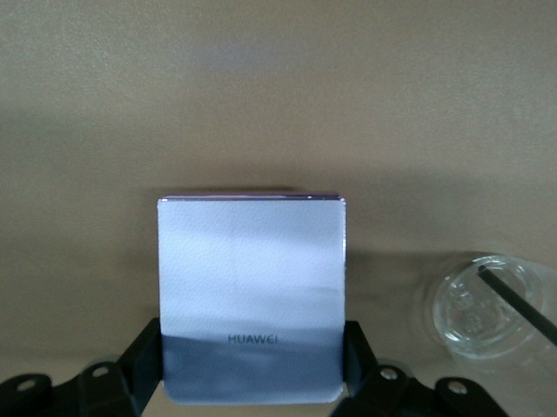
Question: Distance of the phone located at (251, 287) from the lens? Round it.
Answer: 13 cm

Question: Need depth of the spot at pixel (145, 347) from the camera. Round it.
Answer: 13 cm

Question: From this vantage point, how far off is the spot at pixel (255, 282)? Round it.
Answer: 13 cm

